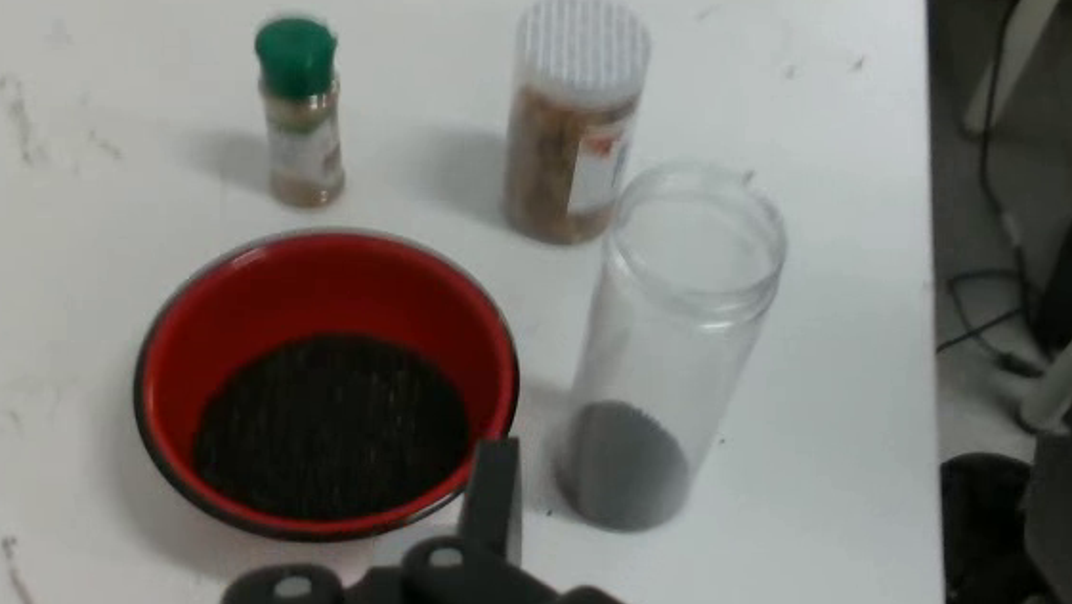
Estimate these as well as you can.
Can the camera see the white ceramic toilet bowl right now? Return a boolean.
False
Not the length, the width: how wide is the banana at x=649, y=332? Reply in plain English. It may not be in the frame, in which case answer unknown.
unknown
